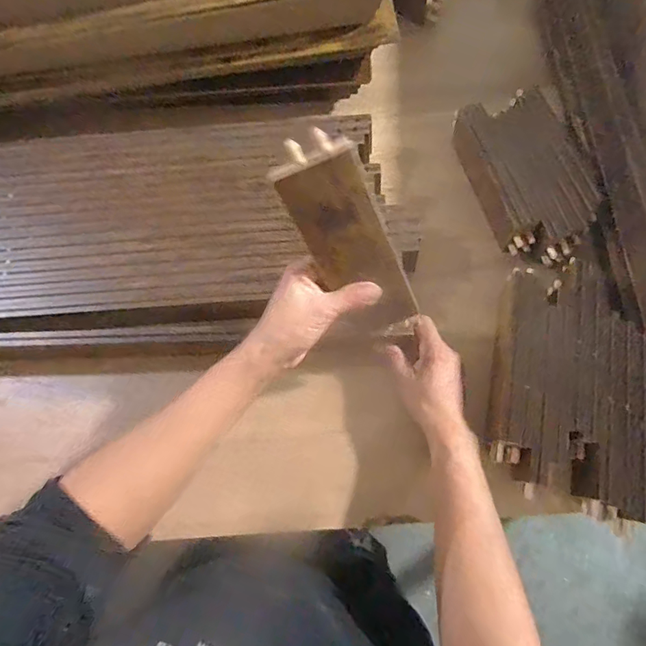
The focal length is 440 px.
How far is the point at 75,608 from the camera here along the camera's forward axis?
0.31m

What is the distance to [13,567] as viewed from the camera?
305mm

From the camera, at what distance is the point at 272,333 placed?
1.199ft

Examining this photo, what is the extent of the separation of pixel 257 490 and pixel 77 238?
0.35 metres

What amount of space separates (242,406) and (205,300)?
167 millimetres

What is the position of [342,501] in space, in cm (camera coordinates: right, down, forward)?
(2.1, 18.0, 46.2)

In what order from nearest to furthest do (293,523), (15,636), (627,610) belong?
1. (15,636)
2. (293,523)
3. (627,610)

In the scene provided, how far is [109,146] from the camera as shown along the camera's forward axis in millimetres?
568

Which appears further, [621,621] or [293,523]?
[621,621]

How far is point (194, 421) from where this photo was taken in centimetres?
36.3

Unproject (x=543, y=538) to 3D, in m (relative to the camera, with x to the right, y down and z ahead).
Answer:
(0.564, 0.545, 1.123)

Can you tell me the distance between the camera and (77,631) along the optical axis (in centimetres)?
30.4

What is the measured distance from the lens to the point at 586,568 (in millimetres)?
1132

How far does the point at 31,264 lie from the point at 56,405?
16.5 centimetres

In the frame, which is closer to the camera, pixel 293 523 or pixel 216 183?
pixel 293 523

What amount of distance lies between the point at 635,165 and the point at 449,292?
24.4 centimetres

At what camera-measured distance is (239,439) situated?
50.0 centimetres

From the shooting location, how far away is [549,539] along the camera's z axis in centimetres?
112.4

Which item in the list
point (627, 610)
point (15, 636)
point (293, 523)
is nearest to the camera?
point (15, 636)

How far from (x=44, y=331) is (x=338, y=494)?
36.6cm

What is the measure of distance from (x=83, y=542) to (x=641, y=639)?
1.38m

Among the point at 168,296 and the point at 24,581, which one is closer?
the point at 24,581

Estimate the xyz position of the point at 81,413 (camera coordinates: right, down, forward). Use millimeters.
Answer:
(-276, 102, 537)
